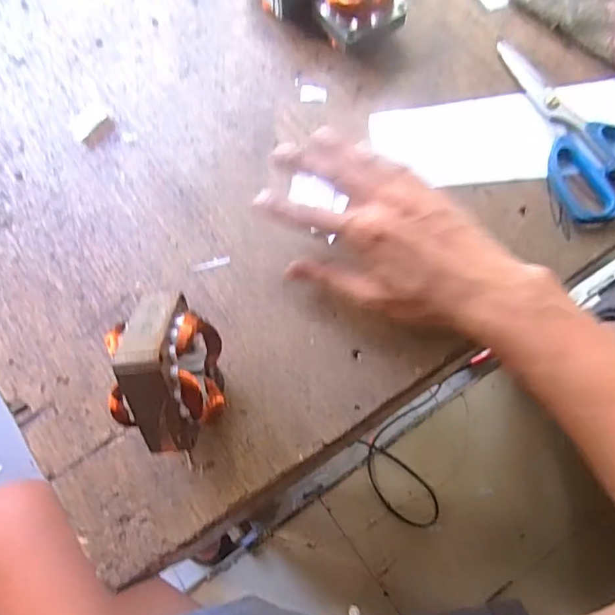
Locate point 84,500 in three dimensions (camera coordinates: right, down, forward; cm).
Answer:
(-15.3, 13.2, 32.6)

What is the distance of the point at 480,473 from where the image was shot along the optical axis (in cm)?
77.8

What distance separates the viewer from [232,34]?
0.475 metres

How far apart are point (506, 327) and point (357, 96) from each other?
253 mm

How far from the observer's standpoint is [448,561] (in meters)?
0.745

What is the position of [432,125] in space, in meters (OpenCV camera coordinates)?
(0.103, -0.147, 0.434)

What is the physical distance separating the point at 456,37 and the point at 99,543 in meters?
0.497

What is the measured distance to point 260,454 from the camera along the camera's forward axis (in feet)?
1.107

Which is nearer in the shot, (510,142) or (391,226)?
(391,226)

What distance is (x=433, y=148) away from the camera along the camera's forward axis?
42.6cm

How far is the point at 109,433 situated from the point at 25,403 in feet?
0.221

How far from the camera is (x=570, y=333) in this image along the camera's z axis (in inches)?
11.14

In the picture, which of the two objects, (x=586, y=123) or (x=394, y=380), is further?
(x=586, y=123)

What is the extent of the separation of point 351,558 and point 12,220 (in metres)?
0.650

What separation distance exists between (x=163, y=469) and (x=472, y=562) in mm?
614

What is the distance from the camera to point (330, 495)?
784 millimetres

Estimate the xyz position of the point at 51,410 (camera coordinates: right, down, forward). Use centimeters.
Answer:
(-18.5, 7.5, 35.2)

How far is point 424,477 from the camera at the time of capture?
0.783 meters

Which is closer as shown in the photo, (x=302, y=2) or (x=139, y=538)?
(x=139, y=538)

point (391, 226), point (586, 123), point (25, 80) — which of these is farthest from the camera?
point (25, 80)

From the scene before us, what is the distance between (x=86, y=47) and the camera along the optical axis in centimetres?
47.4

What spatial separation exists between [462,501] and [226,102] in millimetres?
662

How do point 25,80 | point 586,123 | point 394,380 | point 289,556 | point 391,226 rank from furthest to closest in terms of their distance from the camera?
point 289,556 → point 25,80 → point 586,123 → point 394,380 → point 391,226
